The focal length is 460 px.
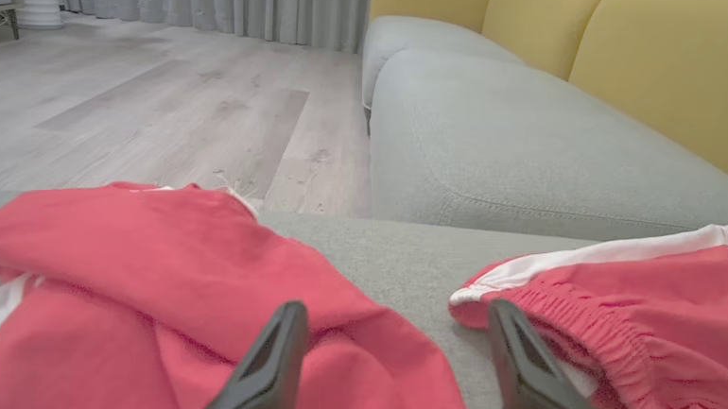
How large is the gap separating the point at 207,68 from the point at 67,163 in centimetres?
128.8

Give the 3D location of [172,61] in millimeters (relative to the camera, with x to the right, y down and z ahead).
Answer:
(-933, -687, 2447)

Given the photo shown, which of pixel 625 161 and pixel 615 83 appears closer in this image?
pixel 625 161

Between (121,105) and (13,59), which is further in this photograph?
(13,59)

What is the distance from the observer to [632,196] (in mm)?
556

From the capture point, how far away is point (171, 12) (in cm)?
341.8

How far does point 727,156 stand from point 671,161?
0.231 m

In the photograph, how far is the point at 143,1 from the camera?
337.5cm

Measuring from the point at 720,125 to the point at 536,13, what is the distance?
1.144 meters

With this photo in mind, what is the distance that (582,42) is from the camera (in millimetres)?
1473

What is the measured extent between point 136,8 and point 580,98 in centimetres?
326.2

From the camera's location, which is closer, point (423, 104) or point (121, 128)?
point (423, 104)

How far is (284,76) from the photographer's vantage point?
246.6 centimetres

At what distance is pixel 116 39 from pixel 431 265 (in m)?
3.012

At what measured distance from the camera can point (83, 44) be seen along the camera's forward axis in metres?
2.518

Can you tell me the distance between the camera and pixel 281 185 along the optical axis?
127.9cm

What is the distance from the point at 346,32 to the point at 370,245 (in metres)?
3.387

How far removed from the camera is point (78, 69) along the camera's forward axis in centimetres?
207.7

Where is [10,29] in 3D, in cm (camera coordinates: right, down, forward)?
(-184.5, -90.7, 263.2)

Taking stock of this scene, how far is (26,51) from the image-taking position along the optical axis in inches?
88.75

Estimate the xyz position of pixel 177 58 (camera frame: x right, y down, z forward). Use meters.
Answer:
(-0.942, -0.731, 2.537)

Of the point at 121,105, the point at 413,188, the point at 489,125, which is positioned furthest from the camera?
the point at 121,105

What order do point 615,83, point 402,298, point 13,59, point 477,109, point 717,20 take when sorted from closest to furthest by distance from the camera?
point 402,298, point 477,109, point 717,20, point 615,83, point 13,59
